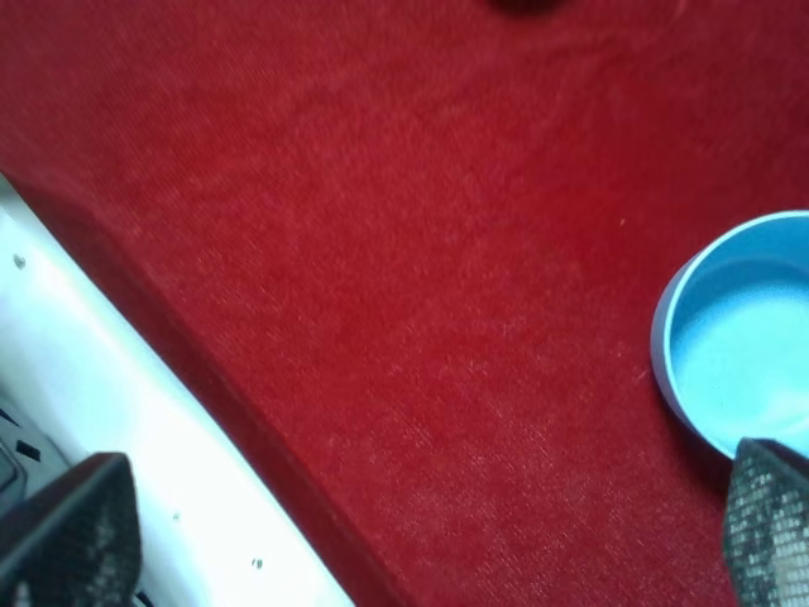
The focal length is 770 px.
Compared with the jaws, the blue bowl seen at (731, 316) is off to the right.
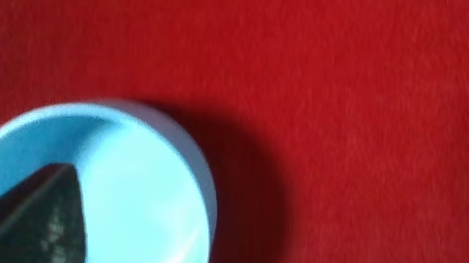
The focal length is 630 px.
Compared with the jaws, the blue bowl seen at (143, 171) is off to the left.
